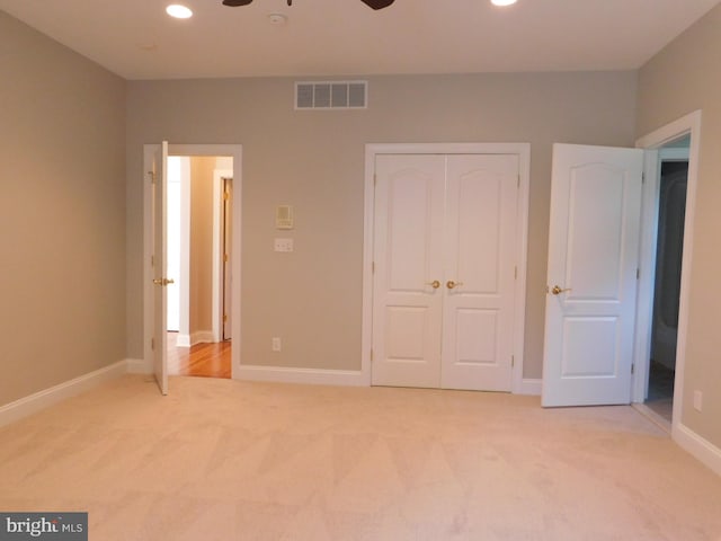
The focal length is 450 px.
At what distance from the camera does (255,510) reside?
7.06 ft

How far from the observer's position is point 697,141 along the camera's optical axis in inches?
113

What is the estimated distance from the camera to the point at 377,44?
3.34m

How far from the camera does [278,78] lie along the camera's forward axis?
4.04 metres

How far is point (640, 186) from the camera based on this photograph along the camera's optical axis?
360 centimetres

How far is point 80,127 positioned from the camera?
12.0 ft

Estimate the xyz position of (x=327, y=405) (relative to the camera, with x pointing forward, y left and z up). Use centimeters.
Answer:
(359, 27, -107)

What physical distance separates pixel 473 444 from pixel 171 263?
472 cm

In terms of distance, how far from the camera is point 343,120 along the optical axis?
13.1 ft

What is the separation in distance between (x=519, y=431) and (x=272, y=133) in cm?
317

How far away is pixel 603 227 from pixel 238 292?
316 cm

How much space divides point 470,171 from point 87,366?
369cm

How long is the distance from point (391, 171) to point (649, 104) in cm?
209

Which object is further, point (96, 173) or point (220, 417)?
point (96, 173)

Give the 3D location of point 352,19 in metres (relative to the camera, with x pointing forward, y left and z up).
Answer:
(2.98, 0.06, 1.66)

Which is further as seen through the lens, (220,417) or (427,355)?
(427,355)

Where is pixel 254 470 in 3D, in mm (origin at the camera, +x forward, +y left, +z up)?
(2521, 596, -1120)

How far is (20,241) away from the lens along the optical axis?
316 centimetres

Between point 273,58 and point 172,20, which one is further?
point 273,58

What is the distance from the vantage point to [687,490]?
7.89 ft

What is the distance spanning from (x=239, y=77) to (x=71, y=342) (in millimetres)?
2675
